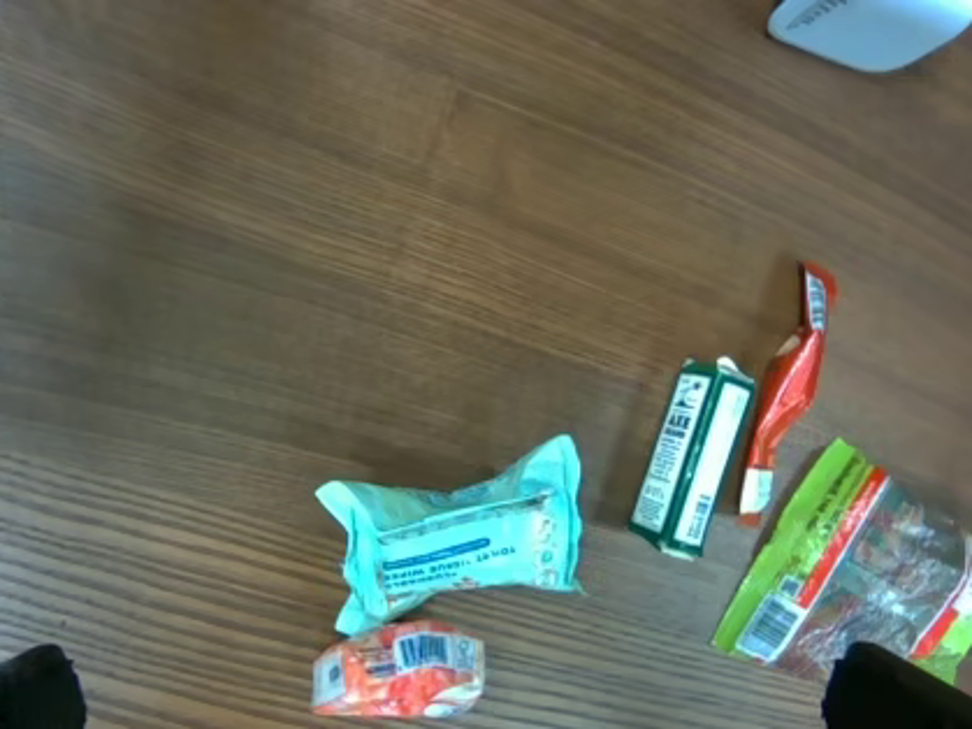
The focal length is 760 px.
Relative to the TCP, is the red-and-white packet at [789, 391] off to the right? Yes.
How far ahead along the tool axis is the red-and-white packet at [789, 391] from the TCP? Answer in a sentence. Projected onto the approach axis, the distance from the fingertips to the red-and-white packet at [789, 391] comes to 29.5 centimetres.
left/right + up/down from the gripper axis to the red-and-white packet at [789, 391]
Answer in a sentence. To line the gripper up with the red-and-white packet at [789, 391] in its own frame, it should move 17.5 centimetres to the right and 9.0 centimetres down.
